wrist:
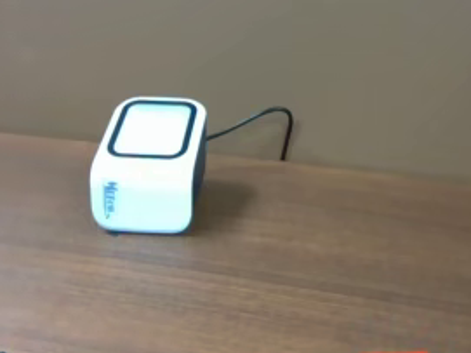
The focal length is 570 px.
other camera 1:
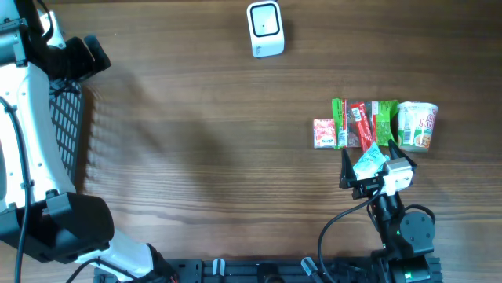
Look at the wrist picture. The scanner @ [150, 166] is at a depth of 0.48 m.
